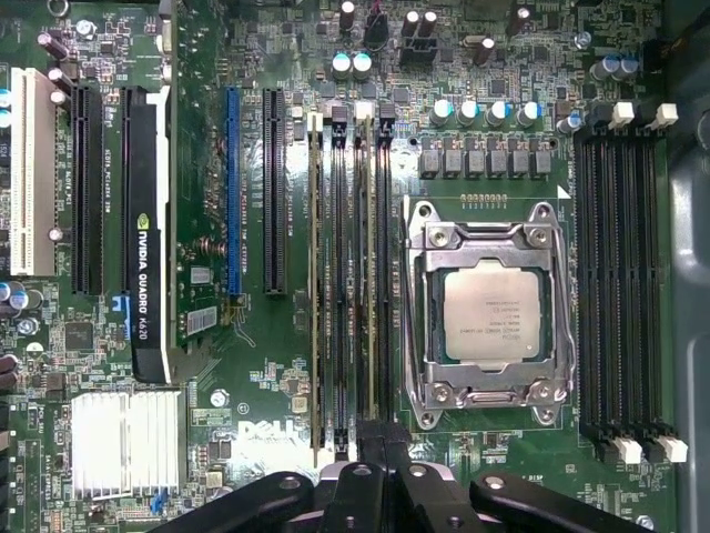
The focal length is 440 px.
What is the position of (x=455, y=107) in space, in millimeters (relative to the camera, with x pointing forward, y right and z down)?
(204, 48, -77)

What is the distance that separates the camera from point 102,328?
0.193 m

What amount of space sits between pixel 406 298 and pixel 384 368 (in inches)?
1.30

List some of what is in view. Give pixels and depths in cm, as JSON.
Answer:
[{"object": "motherboard", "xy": [276, 366], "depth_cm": 19.7}, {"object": "processor", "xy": [493, 315], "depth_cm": 19.5}]

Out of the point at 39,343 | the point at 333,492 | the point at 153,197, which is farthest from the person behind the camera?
the point at 39,343

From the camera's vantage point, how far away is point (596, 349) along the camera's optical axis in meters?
0.203

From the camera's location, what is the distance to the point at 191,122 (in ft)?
0.457

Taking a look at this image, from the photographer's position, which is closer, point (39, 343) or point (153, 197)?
point (153, 197)

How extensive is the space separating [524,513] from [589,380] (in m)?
0.126

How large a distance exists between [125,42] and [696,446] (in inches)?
12.47

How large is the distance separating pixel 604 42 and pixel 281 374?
0.219 metres

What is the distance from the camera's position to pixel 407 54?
0.645 feet

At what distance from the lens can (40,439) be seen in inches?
7.51

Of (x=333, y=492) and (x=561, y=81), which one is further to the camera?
(x=561, y=81)

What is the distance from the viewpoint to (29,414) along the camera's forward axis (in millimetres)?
191

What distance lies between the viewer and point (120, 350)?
0.194 meters

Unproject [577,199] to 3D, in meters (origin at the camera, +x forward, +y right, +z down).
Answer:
(0.206, 0.106, -0.035)

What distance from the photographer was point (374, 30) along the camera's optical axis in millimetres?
191
